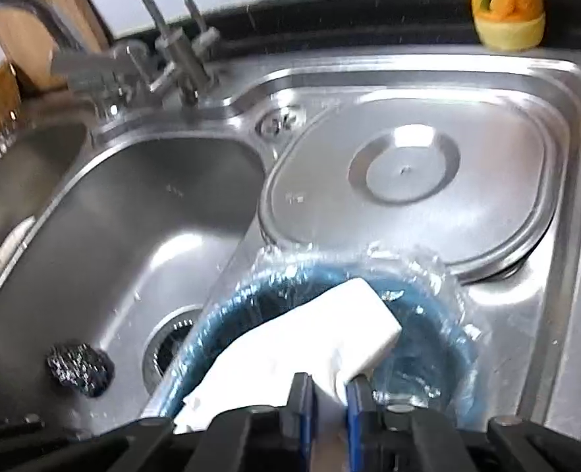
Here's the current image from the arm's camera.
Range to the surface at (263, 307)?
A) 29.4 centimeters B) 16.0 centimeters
A
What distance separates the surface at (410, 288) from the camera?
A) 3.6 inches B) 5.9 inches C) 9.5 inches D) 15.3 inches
C
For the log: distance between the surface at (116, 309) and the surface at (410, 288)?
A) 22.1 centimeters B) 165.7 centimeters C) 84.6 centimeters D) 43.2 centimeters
D
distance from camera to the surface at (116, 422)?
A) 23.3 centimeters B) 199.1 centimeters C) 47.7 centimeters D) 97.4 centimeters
C
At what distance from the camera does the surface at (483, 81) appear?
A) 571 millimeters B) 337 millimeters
B
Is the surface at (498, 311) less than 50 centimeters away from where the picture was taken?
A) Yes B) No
A
